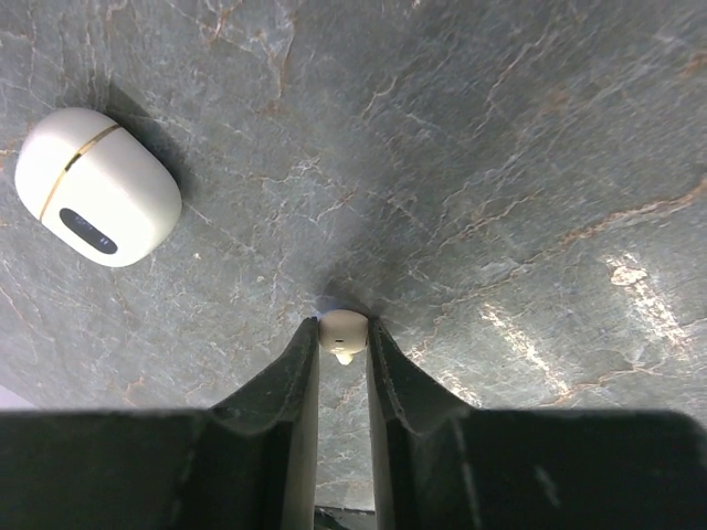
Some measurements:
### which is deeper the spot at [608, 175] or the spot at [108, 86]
the spot at [108, 86]

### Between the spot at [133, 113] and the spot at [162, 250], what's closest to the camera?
the spot at [133, 113]

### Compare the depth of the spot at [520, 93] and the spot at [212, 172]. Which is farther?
the spot at [212, 172]

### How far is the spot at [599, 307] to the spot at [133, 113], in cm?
13.7 centimeters

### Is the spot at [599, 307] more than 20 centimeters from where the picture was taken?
nope

